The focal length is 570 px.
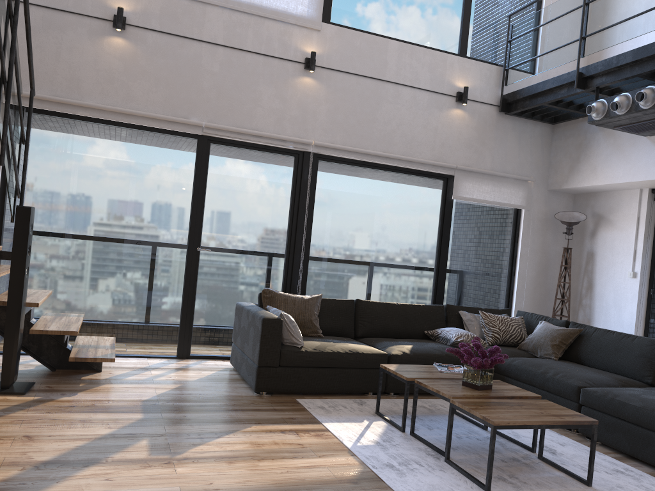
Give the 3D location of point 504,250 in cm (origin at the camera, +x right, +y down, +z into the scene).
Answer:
(200, -4, 641)

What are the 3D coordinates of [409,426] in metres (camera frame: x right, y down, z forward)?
(0.54, 1.14, 3.73)

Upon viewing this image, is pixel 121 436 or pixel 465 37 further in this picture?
pixel 465 37

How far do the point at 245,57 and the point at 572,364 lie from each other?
12.8 ft

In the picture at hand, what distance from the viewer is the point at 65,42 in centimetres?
470

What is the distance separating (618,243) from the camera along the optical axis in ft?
19.6

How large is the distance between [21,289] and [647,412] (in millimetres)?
3980

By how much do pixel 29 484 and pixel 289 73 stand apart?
4.12 m

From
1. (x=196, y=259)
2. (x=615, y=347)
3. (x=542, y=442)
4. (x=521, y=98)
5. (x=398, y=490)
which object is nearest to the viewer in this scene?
(x=398, y=490)

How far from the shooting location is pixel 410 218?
19.6 feet

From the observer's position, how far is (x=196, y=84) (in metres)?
5.08

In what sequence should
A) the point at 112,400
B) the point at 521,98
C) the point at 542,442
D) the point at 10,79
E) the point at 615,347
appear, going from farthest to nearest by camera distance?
1. the point at 521,98
2. the point at 615,347
3. the point at 112,400
4. the point at 542,442
5. the point at 10,79

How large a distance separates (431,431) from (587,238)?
12.3 feet

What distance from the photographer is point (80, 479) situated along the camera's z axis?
2.49 m

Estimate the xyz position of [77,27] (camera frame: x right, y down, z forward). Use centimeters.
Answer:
(-209, -189, 472)

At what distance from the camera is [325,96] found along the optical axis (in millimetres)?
5509

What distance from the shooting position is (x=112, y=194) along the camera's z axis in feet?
16.2

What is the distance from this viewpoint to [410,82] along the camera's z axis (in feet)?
19.1

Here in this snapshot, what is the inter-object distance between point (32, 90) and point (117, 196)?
1.30m

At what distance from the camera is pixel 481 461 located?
10.5ft

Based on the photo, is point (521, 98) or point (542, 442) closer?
point (542, 442)

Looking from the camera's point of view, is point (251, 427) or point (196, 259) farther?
point (196, 259)

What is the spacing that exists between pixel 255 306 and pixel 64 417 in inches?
71.3
